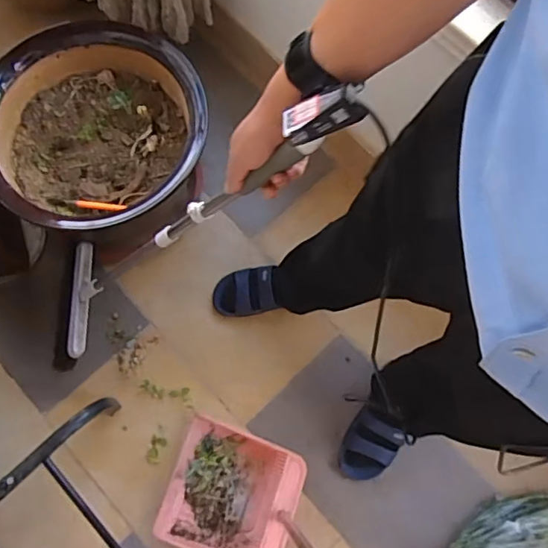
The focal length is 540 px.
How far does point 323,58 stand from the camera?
0.437 metres

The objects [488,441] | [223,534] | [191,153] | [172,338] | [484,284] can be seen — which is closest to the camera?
[484,284]

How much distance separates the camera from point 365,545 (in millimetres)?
1096

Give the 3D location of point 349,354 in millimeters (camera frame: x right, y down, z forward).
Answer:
(166, 180, 1226)

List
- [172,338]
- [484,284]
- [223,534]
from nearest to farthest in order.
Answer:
[484,284], [223,534], [172,338]

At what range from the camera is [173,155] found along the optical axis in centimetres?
109.1

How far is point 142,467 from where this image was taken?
3.579 ft

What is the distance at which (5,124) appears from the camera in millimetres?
1039

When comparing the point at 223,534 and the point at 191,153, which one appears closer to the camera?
the point at 191,153

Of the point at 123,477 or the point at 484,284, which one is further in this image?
the point at 123,477

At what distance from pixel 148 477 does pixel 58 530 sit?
21.0 centimetres

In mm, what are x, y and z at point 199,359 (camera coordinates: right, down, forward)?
(-165, 186, 1174)

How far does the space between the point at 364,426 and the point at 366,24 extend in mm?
890

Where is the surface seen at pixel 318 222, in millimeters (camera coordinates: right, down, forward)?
(102, -121, 1261)

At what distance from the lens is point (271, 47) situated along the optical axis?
4.177ft

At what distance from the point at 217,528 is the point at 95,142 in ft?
2.644

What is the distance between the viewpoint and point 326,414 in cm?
118.4

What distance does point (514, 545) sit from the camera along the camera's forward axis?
3.373ft

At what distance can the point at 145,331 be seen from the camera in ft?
3.850

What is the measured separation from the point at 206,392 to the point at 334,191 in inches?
21.07

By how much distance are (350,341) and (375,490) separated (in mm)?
309

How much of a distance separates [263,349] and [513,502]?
593mm
